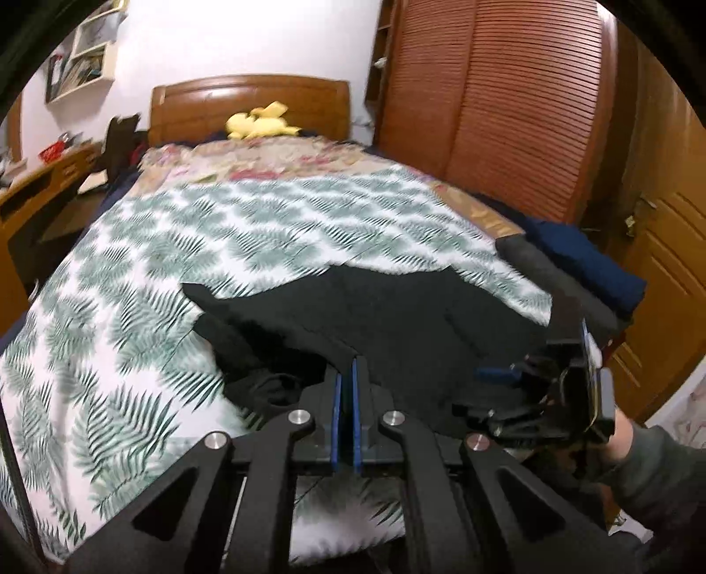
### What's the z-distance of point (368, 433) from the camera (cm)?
7.6

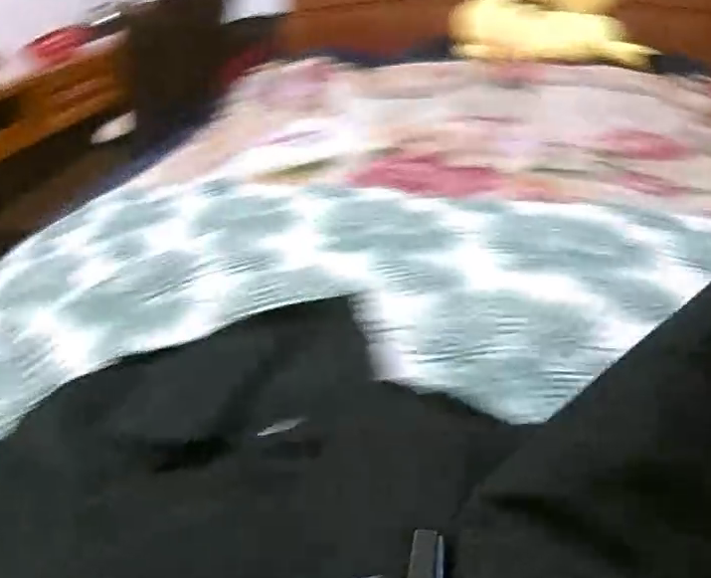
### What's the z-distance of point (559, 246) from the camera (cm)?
62.2

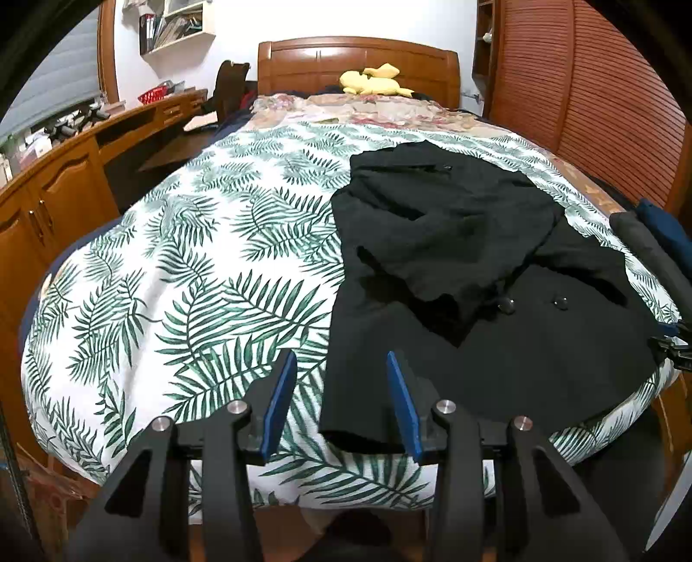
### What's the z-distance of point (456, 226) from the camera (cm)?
25.2

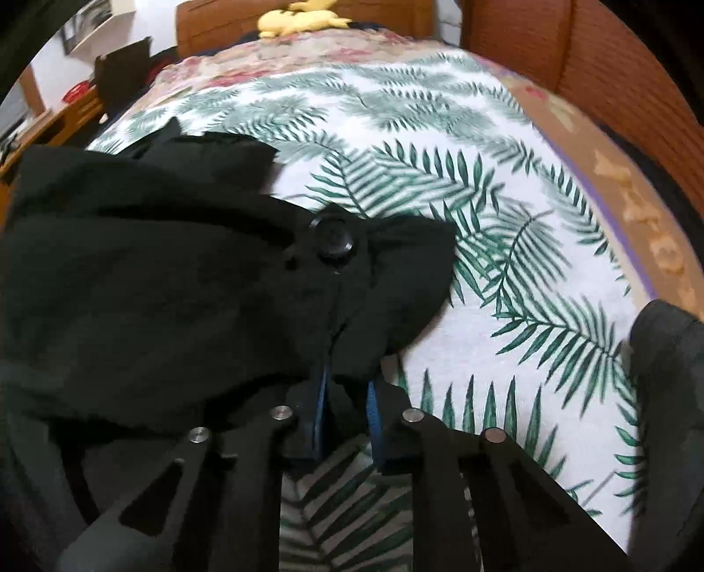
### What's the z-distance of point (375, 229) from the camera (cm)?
15.1

